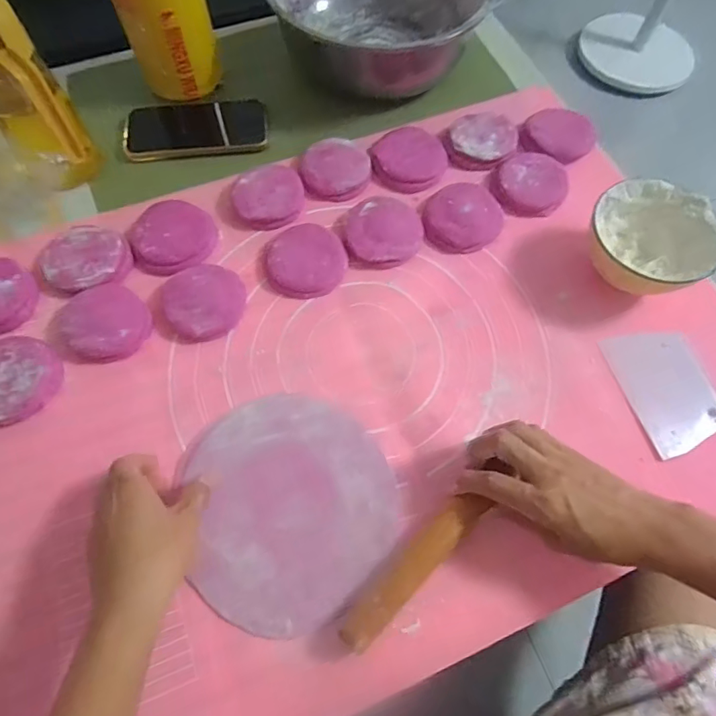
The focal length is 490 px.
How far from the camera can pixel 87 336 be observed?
43.1 centimetres

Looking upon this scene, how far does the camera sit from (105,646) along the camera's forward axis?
0.888 ft

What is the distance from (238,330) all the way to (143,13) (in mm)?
339

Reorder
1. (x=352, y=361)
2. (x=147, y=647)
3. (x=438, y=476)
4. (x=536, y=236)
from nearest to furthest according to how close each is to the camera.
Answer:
1. (x=147, y=647)
2. (x=438, y=476)
3. (x=352, y=361)
4. (x=536, y=236)

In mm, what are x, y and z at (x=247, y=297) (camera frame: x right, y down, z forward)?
(-107, -59, 480)

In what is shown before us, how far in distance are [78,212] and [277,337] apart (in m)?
0.265

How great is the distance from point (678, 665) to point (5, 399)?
0.667 m

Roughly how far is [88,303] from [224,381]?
5.68 inches

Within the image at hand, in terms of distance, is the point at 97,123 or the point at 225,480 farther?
the point at 97,123

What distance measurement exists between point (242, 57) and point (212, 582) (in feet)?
2.208

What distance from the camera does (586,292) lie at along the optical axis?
47.9 cm

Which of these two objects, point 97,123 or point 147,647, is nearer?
point 147,647

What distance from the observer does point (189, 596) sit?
14.77 inches

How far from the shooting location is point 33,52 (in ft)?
1.426

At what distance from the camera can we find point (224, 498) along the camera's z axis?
0.390 m

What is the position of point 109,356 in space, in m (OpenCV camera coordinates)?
(-0.219, -0.001, 0.435)

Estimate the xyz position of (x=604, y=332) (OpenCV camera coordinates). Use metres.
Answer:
(0.234, -0.025, 0.469)

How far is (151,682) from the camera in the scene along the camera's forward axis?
1.133 feet

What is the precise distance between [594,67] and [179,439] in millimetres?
1365

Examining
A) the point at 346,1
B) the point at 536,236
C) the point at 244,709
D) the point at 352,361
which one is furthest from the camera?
the point at 346,1

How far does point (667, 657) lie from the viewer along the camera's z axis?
1.615 ft

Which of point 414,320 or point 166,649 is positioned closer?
point 166,649

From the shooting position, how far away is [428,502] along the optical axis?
40.2cm
